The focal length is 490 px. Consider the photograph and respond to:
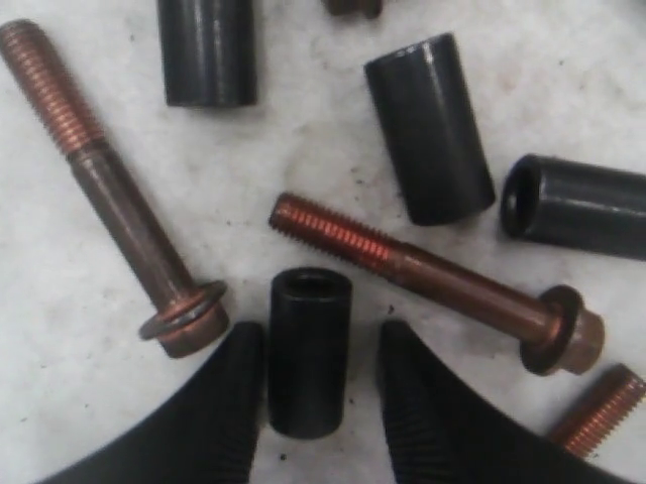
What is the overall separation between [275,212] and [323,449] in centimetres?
6.6

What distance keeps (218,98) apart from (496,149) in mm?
60

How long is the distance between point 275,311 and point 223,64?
0.168 feet

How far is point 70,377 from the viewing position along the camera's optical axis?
0.12 meters

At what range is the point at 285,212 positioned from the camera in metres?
0.11

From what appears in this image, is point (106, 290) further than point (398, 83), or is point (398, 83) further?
point (106, 290)

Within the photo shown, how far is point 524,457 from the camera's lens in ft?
0.22

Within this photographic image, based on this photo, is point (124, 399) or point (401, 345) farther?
point (124, 399)

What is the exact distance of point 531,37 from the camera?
10.3 cm

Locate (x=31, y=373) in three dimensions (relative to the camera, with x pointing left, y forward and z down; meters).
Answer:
(0.072, 0.124, 0.038)

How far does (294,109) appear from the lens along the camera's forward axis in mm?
106

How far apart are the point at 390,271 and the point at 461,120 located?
0.116 feet

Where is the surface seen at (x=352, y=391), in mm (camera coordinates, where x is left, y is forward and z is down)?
(-7, 125, 43)

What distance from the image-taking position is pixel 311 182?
11.1cm

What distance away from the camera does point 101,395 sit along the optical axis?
0.411ft

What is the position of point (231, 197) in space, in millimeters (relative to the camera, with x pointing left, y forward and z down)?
(21, 112, -5)

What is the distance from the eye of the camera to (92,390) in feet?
0.41

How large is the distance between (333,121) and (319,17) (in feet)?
0.07

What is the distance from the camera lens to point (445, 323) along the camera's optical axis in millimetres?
120

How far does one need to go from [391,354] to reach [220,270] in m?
0.04
